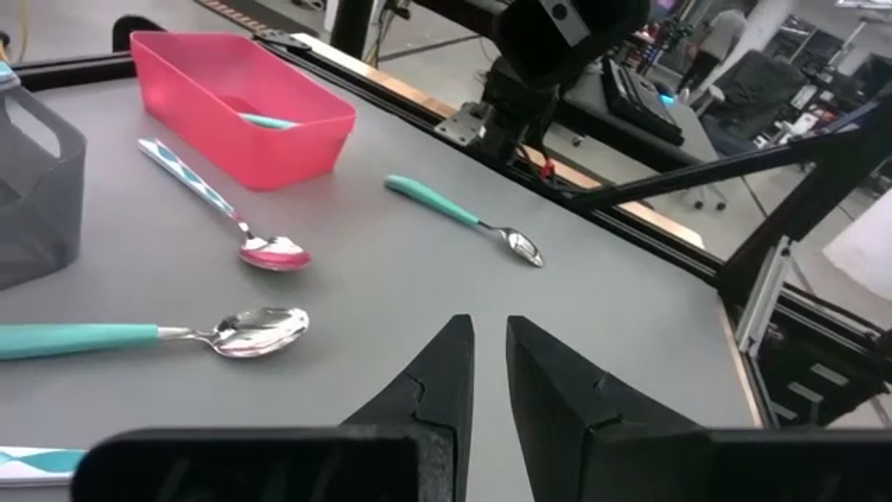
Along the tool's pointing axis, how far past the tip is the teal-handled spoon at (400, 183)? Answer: 38.9 centimeters.
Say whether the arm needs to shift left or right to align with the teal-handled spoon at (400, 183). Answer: Left.
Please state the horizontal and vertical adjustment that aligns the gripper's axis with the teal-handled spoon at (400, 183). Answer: Left by 6.5 centimeters / down by 3.8 centimeters.
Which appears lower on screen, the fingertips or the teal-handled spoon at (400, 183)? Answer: The fingertips.
